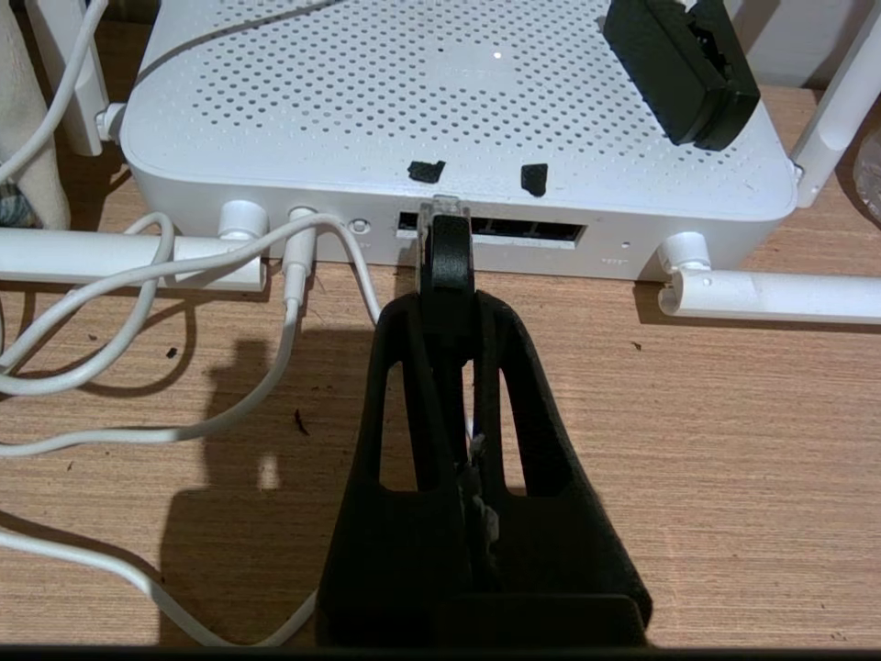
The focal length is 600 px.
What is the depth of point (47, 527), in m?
0.145
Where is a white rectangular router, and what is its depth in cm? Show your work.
Location: (289, 108)
Edges: (125, 108), (783, 150)
Span in the image = sqrt((783 - 125)^2 + (150 - 108)^2) = 659 px
Actual span: about 19.7 cm
Distance = focal length * actual span / span in the image = 600 * 19.7 / 659 = 17.9 cm
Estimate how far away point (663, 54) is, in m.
0.175
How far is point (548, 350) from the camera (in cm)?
18.2
